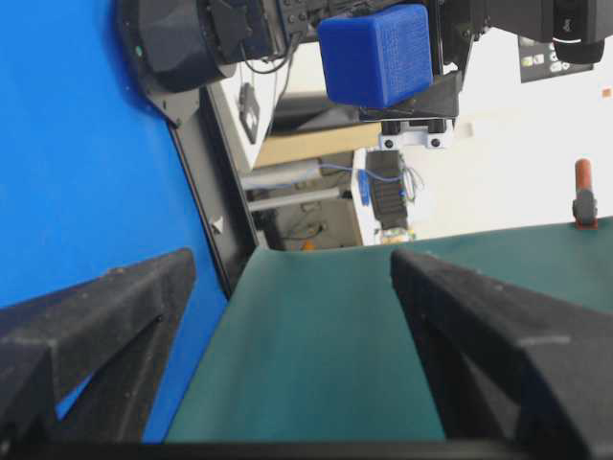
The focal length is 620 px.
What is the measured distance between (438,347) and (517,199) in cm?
330.1

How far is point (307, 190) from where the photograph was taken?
9.918 ft

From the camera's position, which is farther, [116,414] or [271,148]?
[271,148]

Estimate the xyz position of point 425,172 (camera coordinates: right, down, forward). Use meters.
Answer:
(0.648, -0.342, 3.260)

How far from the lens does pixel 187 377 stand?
74.2 centimetres

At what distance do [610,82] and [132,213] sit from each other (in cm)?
297.9

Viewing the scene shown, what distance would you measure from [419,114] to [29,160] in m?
0.329

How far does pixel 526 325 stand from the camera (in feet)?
0.314

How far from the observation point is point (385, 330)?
78.8 centimetres

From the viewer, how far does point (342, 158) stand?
2.962 metres

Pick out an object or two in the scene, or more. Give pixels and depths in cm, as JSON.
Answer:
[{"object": "blue block", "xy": [375, 53], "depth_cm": 28.4}]

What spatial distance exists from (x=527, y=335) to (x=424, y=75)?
247 millimetres

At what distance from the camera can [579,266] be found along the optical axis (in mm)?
800

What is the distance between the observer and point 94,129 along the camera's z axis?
61.4cm

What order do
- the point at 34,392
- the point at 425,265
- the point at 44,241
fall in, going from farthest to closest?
the point at 44,241 > the point at 425,265 > the point at 34,392

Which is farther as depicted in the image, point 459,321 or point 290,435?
point 290,435

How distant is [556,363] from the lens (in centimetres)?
8.3

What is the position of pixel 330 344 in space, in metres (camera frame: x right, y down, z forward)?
(0.036, 0.133, 0.779)
